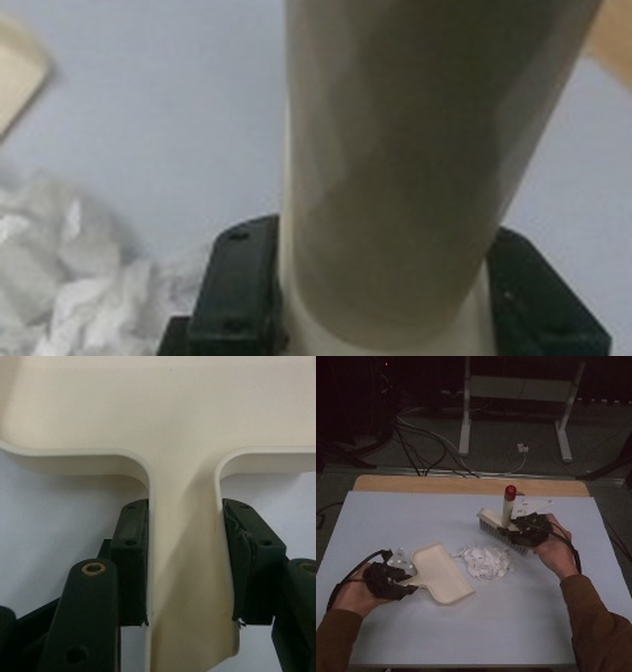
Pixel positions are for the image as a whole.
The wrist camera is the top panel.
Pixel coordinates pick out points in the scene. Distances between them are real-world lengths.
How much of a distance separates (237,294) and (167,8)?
22.2cm

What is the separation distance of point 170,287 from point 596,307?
0.14m

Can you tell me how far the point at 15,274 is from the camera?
0.20 m

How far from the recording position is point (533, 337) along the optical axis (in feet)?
0.26

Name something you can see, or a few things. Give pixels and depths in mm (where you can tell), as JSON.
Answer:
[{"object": "brush handle", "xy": [424, 141]}, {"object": "scraps", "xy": [18, 327], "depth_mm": 193}]

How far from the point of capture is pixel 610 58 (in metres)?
0.34

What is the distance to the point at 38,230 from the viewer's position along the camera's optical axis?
211 millimetres

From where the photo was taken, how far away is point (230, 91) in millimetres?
266

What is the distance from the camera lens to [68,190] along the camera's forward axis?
224mm

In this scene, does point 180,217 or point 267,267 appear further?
point 180,217

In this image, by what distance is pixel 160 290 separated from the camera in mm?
204

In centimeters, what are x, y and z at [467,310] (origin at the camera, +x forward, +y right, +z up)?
(8.7, 1.8, -1.6)

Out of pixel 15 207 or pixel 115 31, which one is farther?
pixel 115 31

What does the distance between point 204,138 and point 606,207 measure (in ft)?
0.48

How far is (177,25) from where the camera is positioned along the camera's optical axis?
0.28m

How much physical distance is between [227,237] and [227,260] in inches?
0.52

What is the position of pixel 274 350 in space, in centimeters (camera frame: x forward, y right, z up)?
(8.2, -0.5, -2.0)
